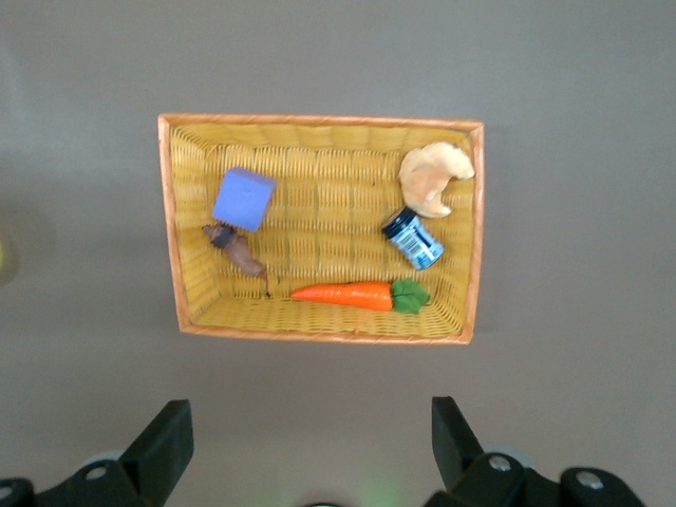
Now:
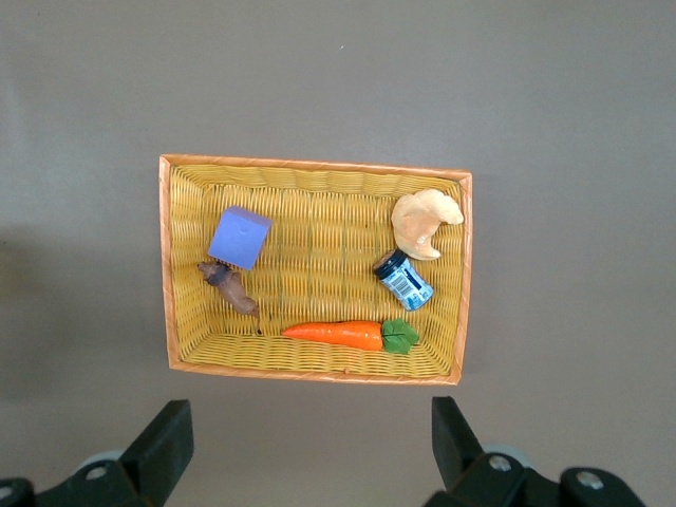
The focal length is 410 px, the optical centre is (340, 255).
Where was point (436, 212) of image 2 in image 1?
[445, 167]
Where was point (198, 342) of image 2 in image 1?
[207, 306]
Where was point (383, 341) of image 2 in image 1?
[393, 301]
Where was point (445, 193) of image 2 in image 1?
[454, 146]
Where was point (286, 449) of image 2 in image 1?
[299, 409]
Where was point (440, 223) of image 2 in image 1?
[450, 178]
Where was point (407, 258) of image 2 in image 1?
[416, 216]
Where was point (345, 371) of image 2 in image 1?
[355, 331]
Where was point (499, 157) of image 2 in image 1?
[513, 107]
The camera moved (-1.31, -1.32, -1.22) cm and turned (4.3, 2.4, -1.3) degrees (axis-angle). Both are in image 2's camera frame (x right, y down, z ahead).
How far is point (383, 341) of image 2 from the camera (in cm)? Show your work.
Match in image 1: (393, 301)
Lens distortion: small
Corrected for the turn = (393, 301) rotated by (-4.3, -2.4, 1.3) degrees = (375, 333)
Parallax in x = 375 − 383 = -8 px, too small to triangulate
Estimated depth ≈ 56.8 cm
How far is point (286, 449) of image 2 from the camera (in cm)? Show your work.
Match in image 1: (299, 409)
Lens distortion: small
Corrected for the turn = (299, 409) rotated by (-4.3, -2.4, 1.3) degrees = (276, 445)
Parallax in x = 276 − 286 = -10 px
Pixels from centre = 276 − 340 = -64 px
Depth = (focal length × move right − pixels from centre × move ahead) ÷ parallax = (410 × (-1.31) − (-64) × (-1.22)) ÷ (-10) = (-537.1 − 78.08) ÷ (-10) = -615.18 ÷ (-10) = 61.5 cm
